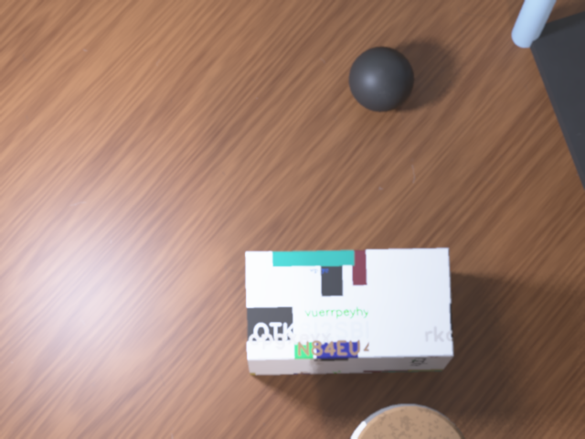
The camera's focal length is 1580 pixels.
Measure how far pixel [259, 213] and pixel [512, 320] are from each other. Use cm. Number only. -> 17.8
Estimate the distance that separates the box seen at [348, 311] and the ball seen at [381, 79]. Use cm. Number only. -> 16.0
Find the depth of the ball seen at [381, 79]. Use cm. Number only. -> 101.2
Quick one: depth of the box seen at [348, 311] (cm)? Number only. -> 94.7
Range to pixel [259, 213] (cm)? Number only. -> 103.5
